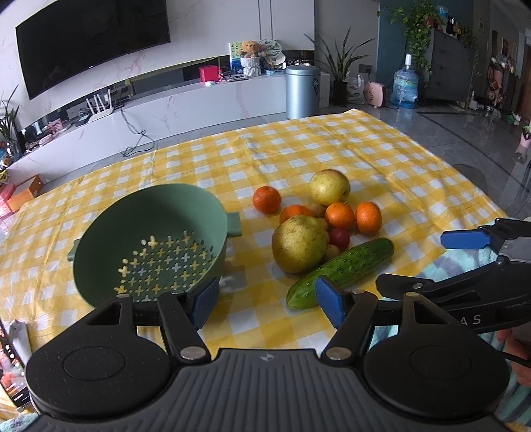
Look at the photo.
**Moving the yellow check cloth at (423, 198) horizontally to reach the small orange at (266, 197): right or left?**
left

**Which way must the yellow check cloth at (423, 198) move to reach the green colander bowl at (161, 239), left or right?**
left

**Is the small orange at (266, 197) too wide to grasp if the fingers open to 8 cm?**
No

